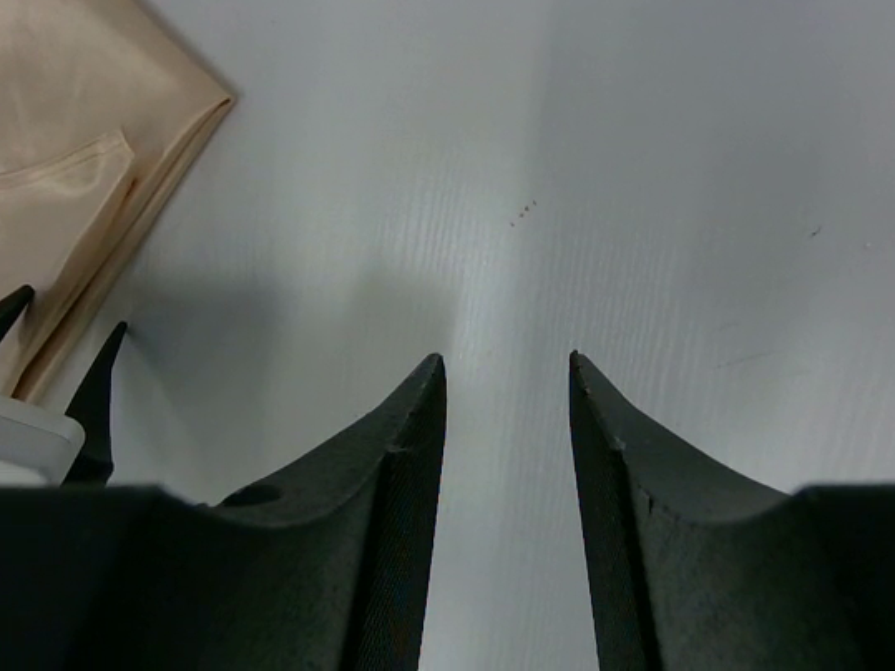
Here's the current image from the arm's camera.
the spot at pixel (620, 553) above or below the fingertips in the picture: below
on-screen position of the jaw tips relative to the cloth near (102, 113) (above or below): below
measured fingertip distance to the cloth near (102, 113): 26.1 cm
